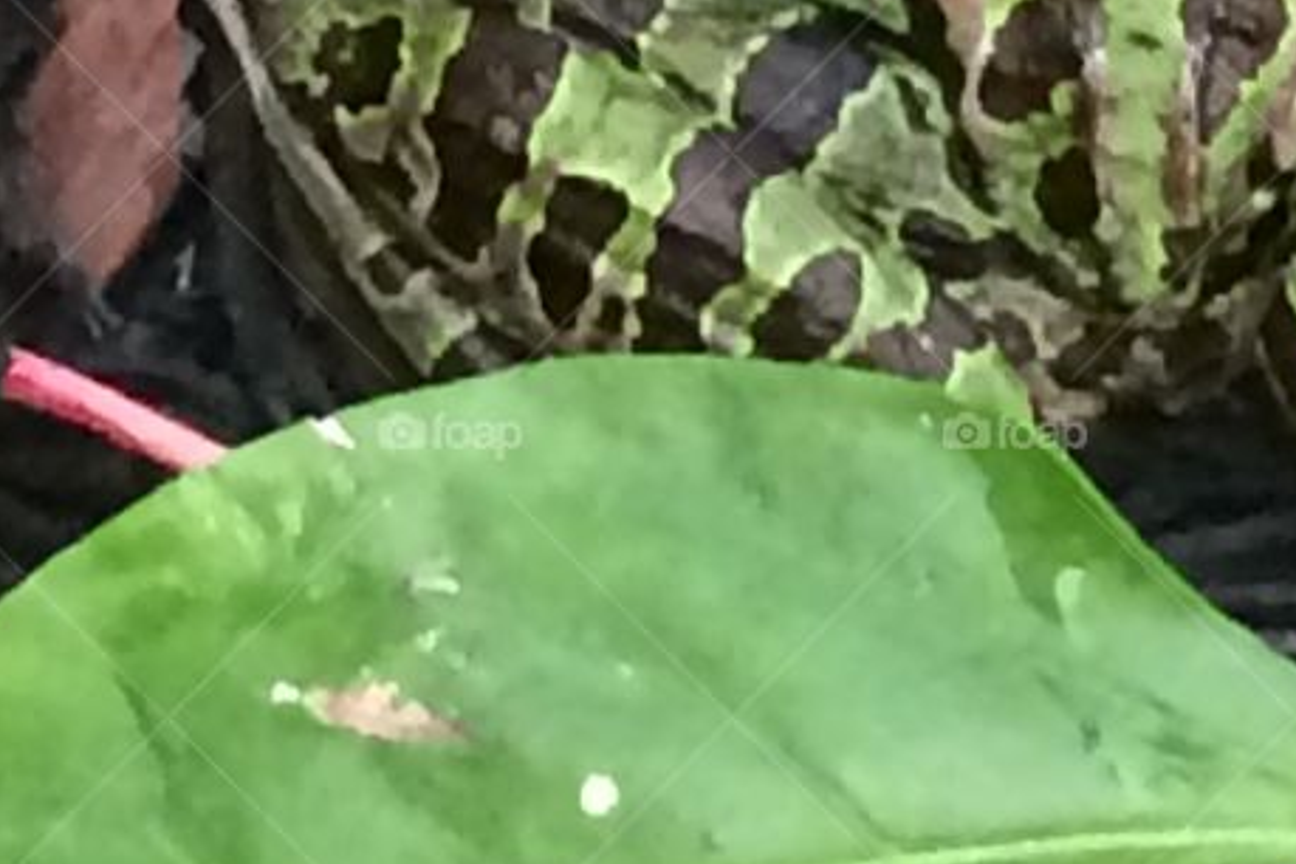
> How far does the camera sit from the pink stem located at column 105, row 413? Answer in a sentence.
Its depth is about 218 mm.
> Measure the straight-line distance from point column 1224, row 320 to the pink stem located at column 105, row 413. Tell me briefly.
Best guess: 52 mm.
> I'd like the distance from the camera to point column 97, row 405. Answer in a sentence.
I'd say 218 mm.
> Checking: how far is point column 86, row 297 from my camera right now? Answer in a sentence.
Its depth is about 221 mm.
